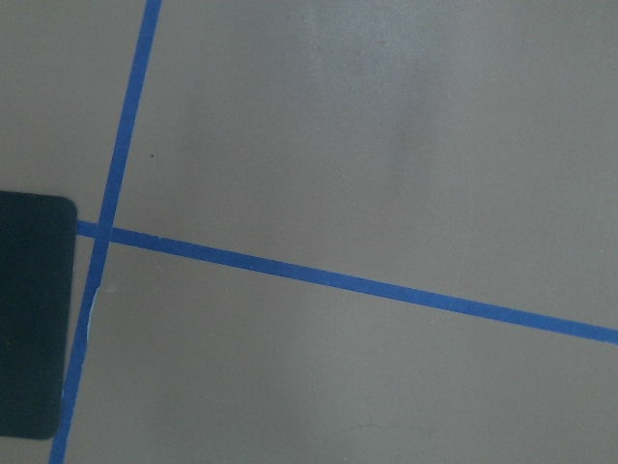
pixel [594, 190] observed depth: 311 millimetres
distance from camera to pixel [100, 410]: 304 millimetres
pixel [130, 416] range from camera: 304 millimetres
